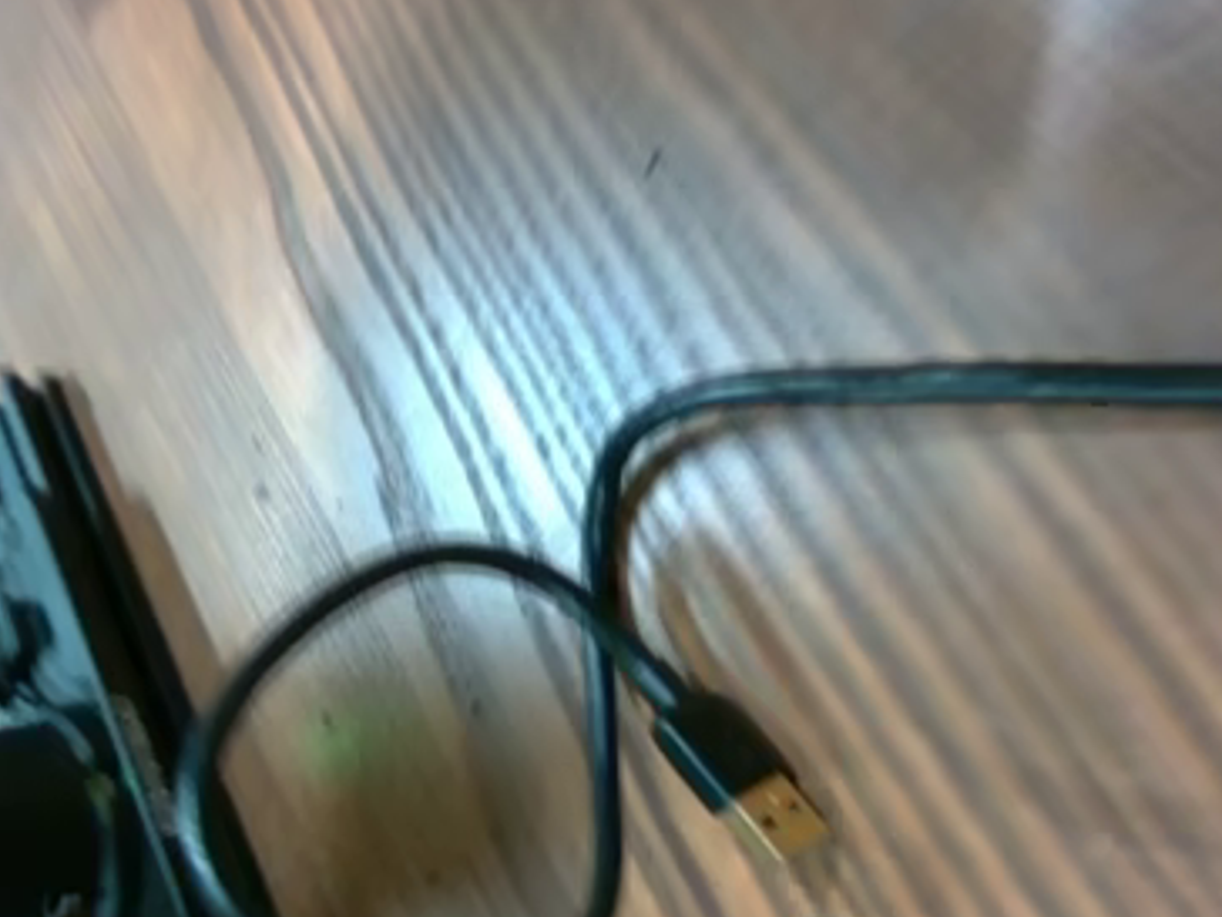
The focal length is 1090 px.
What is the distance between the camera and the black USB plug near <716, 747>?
185 mm.
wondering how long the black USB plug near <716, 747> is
31 mm.
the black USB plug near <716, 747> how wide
14 mm.
